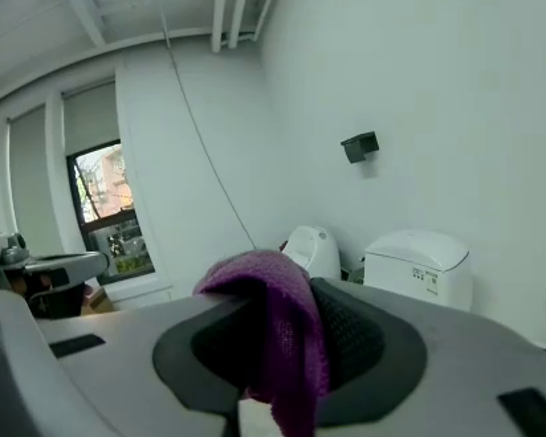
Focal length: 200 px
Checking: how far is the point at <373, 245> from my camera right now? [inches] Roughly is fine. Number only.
31
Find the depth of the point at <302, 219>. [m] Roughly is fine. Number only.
2.09
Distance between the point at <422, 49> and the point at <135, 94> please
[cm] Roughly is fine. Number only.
231
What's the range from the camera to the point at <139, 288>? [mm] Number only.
1768
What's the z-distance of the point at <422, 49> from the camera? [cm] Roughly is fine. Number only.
47
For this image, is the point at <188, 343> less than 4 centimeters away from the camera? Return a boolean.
False
